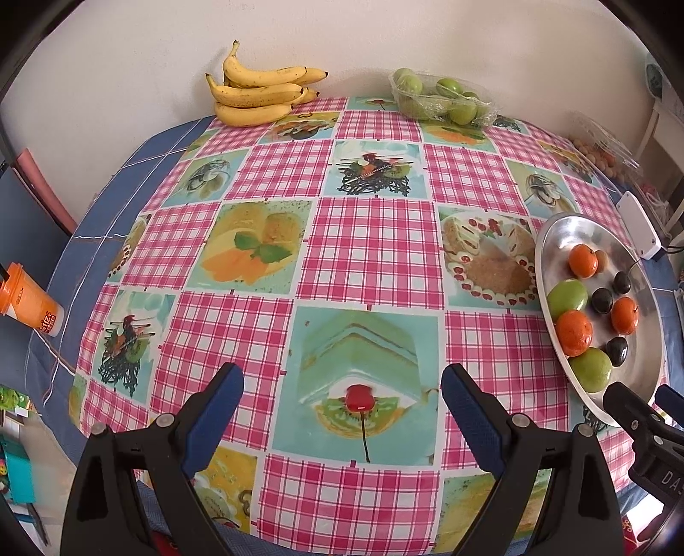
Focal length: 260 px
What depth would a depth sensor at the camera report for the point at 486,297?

About 20.2 cm

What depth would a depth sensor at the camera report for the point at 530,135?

About 33.9 cm

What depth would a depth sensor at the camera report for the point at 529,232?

About 23.0 cm

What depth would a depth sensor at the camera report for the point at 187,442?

About 5.9 cm

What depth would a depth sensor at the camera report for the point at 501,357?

About 17.7 cm

